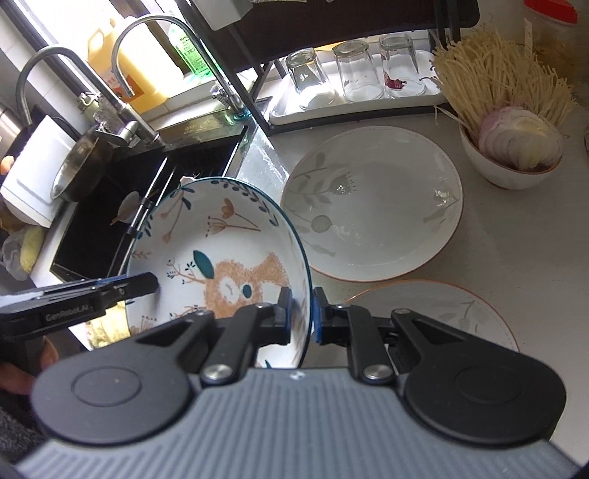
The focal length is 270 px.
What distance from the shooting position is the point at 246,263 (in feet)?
0.603

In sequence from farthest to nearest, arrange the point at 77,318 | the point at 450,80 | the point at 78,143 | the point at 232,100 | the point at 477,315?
the point at 78,143, the point at 232,100, the point at 450,80, the point at 477,315, the point at 77,318

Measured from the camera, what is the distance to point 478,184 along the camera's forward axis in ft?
0.829

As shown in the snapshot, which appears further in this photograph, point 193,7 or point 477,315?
point 193,7

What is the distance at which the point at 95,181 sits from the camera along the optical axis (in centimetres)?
64.4

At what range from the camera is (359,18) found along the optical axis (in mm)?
284

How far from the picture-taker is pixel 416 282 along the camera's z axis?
0.197m

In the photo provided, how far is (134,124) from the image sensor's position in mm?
536

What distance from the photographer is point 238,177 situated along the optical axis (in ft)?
1.300

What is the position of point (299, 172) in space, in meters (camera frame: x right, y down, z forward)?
(0.000, -0.061, 0.310)

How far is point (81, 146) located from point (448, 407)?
103.6 cm

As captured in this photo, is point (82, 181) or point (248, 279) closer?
point (248, 279)

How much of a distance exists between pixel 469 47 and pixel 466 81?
40 millimetres

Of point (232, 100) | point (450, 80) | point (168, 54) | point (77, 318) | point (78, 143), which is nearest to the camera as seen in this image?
point (77, 318)

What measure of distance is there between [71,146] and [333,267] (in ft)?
3.464

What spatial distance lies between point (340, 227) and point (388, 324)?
199 millimetres

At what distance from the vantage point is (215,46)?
0.911 ft

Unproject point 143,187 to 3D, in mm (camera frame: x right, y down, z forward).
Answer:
(-495, -124, 764)

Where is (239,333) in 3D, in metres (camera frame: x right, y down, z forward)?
(-0.018, 0.031, 0.074)

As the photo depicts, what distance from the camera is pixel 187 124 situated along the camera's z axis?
57.1 cm

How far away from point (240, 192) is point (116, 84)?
65.9 centimetres

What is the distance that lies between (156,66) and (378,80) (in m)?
0.561

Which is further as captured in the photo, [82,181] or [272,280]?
[82,181]
